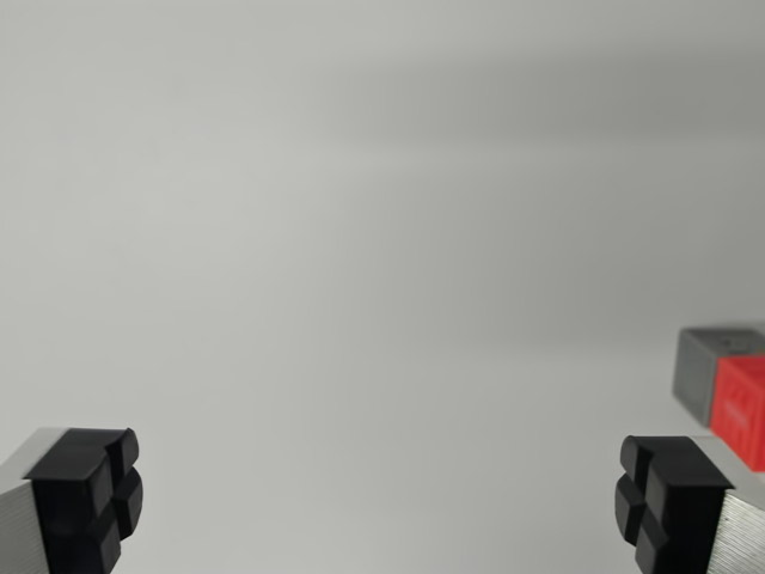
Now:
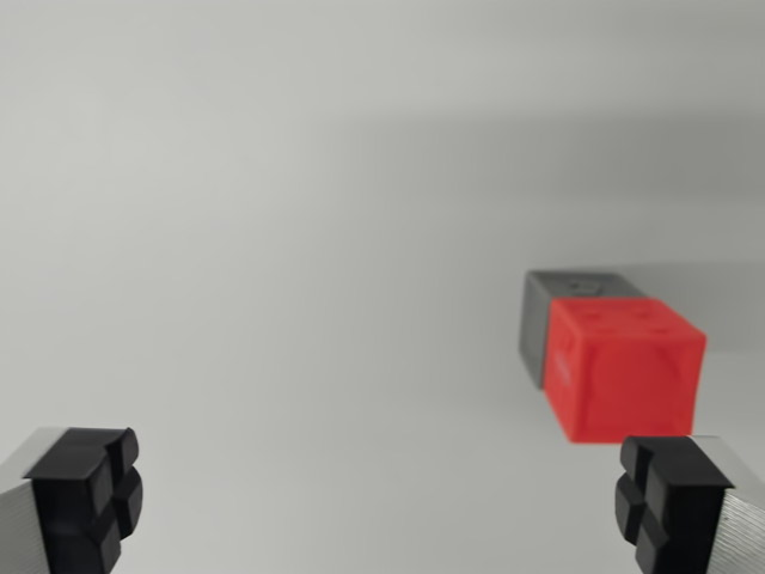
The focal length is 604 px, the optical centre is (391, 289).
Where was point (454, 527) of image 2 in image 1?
[613, 540]
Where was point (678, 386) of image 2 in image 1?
out of view
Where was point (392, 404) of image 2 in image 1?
[564, 439]
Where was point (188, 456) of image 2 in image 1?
[394, 483]
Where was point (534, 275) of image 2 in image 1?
[689, 332]
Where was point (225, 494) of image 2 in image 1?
[422, 514]
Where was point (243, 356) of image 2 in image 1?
[443, 402]
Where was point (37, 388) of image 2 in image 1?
[276, 431]
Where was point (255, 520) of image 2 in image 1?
[446, 536]
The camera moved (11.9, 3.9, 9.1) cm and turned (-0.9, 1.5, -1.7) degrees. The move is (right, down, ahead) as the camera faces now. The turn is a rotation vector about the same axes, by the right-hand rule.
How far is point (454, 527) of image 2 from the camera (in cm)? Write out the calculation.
Match in image 1: (613, 540)
Lens distortion: small
Corrected for the turn = (613, 540) rotated by (0.9, -1.5, 1.7) degrees = (587, 533)
Parallax in x = 587 - 454 = 133 px
Pixels from centre = 587 - 391 = 196 px
Depth = (focal length · move right - pixels from centre · move ahead) / parallax = (604 · 11.9 - 196 · 9.1) / 133 = (7187.6 - 1783.6) / 133 = 5404 / 133 = 40.6 cm
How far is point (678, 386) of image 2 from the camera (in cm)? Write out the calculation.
Match in image 1: out of view, so can't triangulate
Estimated depth ≈ 27.0 cm
